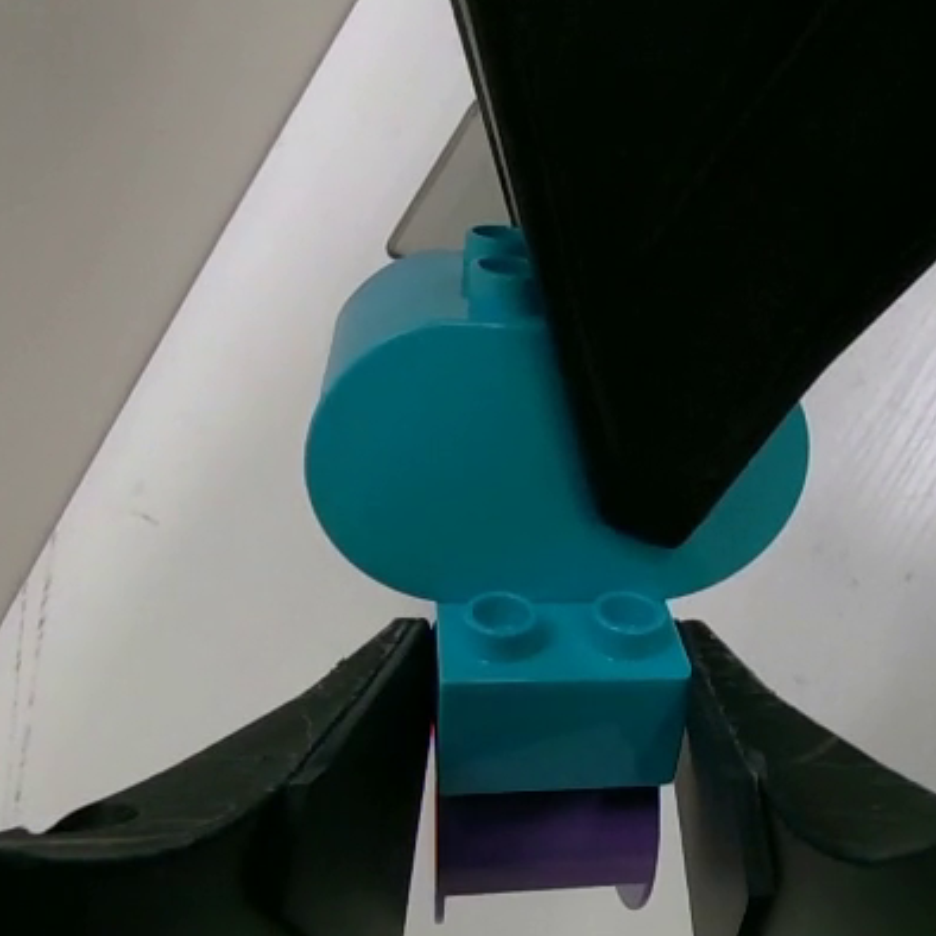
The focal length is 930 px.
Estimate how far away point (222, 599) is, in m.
0.489
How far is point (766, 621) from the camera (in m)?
0.370
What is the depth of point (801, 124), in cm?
8.8
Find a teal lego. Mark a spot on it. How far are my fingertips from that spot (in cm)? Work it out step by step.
Where the fingertips would meet: at (547, 639), depth ≈ 14.9 cm
Teal lego: at (443, 466), depth ≈ 11.3 cm
Forward = object depth − fingertip depth = 11.3 − 14.9 = -3.6 cm
Right of the fingertips ≈ -1.1 cm
Down from the fingertips ≈ -2.5 cm
Total distance = √(forward² + right² + down²) = √((-3.6)² + (-1.1)² + (-2.5)²) = 4.5 cm
